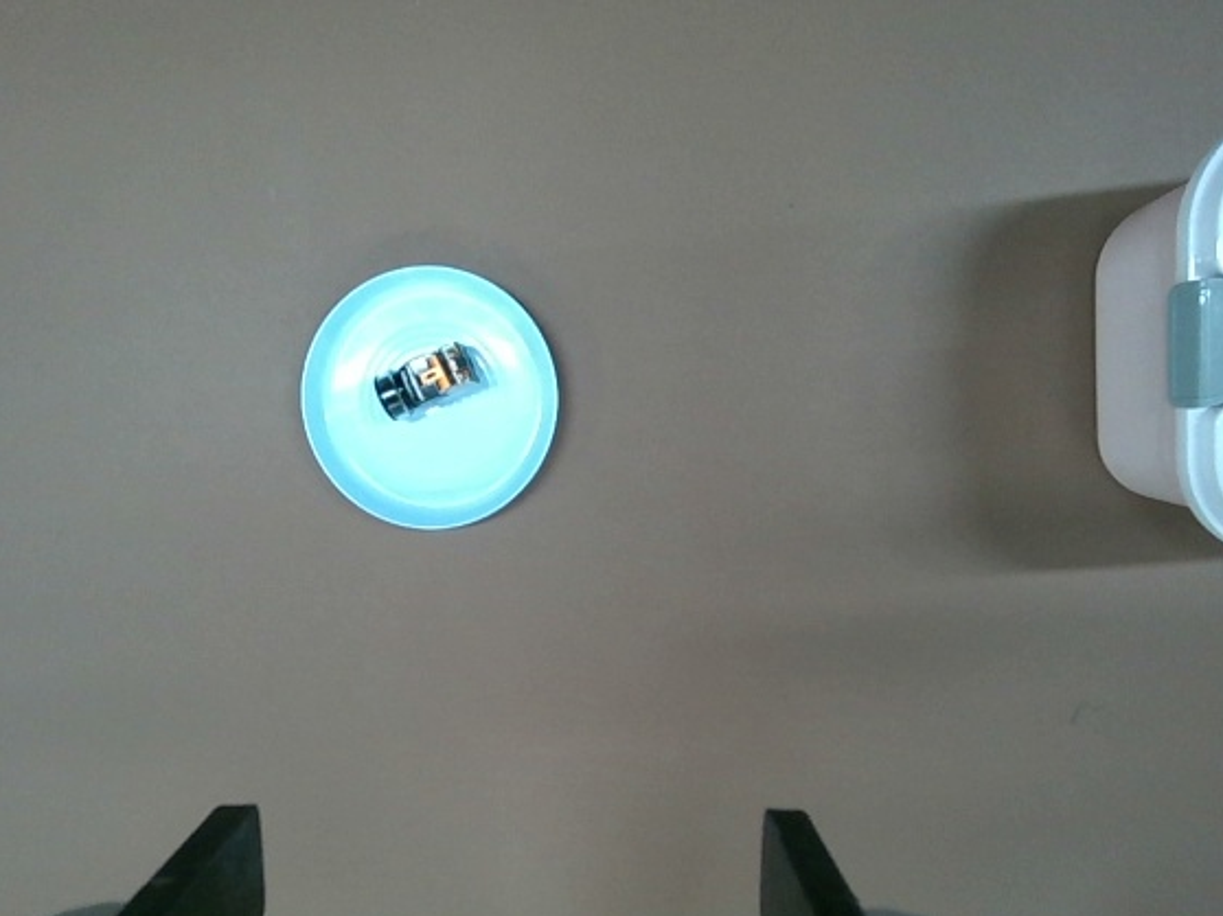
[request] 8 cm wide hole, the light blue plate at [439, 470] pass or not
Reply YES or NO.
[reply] NO
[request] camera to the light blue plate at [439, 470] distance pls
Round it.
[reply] 62 cm
